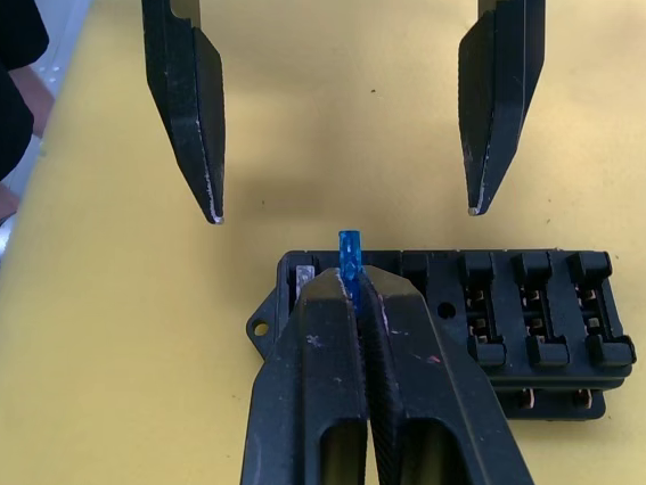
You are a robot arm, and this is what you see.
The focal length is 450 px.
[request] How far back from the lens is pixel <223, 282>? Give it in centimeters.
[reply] approximately 14.3 cm
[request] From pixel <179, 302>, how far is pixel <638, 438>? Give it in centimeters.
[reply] approximately 13.6 cm
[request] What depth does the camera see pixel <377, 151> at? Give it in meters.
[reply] approximately 0.163 m
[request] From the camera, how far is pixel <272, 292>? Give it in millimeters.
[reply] approximately 135 mm
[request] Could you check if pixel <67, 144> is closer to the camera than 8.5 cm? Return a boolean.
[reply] false
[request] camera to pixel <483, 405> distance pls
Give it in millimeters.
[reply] approximately 62 mm
